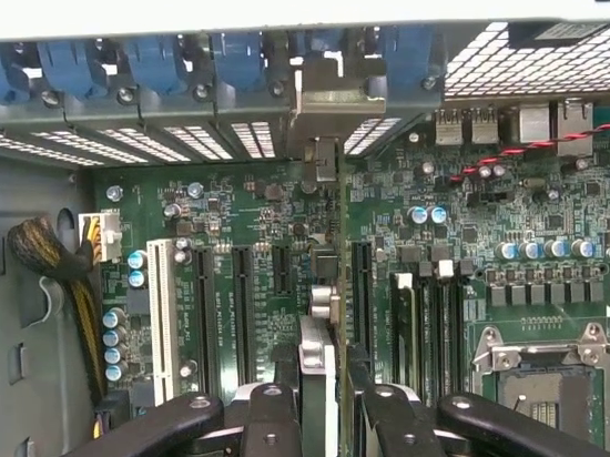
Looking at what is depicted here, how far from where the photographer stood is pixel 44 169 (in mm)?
187

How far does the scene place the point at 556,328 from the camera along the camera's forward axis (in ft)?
0.762

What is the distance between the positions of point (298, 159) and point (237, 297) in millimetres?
77

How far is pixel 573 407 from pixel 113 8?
272 mm

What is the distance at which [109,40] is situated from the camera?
109mm

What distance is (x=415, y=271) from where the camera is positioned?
0.227 m

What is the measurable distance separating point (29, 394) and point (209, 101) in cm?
14.5

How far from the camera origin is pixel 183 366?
21.6 centimetres

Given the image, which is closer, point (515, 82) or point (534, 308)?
point (515, 82)

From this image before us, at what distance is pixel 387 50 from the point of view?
4.08 inches

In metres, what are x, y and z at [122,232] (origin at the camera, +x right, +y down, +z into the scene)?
(-0.094, 0.002, 0.223)

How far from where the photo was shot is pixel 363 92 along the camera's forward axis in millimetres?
117

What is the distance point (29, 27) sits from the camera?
0.243 feet

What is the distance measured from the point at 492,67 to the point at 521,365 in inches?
6.19

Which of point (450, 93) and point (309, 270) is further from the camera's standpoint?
point (309, 270)

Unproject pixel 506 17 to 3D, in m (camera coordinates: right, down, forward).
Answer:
(0.036, -0.038, 0.077)

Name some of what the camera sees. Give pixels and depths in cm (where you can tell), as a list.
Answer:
- blue latches (237, 65): 10.4 cm
- gpu (318, 318)
- CPU socket (537, 357): 23.0 cm

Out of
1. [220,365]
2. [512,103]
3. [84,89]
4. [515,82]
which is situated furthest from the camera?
[220,365]
